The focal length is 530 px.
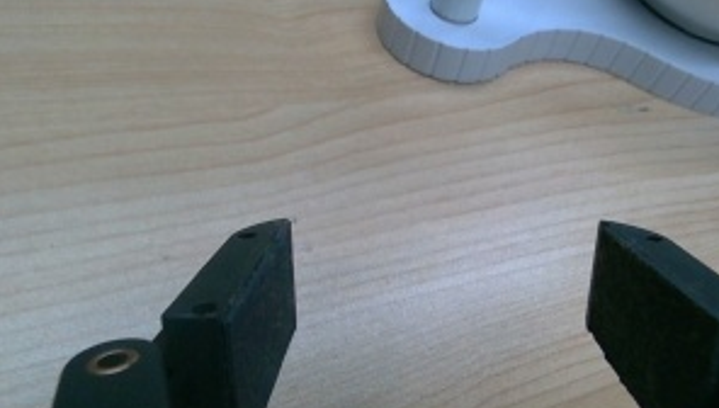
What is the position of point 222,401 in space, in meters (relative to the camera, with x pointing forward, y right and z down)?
(0.071, -0.019, 0.027)

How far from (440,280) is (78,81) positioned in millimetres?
131

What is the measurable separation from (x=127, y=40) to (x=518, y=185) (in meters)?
0.145

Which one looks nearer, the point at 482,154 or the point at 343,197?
the point at 343,197

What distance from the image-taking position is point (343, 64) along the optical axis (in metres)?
0.203

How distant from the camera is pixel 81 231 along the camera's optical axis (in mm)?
145

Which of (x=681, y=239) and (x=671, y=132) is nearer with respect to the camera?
(x=681, y=239)

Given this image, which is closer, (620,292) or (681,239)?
(620,292)

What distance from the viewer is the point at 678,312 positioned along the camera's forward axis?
0.072 m

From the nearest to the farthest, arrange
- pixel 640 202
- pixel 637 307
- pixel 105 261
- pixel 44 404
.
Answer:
pixel 637 307, pixel 44 404, pixel 105 261, pixel 640 202

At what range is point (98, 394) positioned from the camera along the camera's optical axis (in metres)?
0.061

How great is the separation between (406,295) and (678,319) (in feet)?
0.276

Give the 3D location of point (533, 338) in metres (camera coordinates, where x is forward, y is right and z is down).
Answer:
(0.147, 0.050, 0.039)

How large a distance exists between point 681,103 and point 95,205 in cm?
23.1

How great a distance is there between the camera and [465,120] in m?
0.196

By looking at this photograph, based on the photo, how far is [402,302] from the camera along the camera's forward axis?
0.147 meters

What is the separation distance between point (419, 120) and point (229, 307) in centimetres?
13.4

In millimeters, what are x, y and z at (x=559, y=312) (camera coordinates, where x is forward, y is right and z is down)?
(153, 60, 33)

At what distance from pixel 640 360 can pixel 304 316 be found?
0.084 m

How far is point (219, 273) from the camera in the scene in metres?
0.081

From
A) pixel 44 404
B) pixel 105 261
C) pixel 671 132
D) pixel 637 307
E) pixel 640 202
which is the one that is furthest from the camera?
pixel 671 132

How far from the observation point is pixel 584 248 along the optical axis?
0.169m

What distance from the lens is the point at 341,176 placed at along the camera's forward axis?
171 millimetres
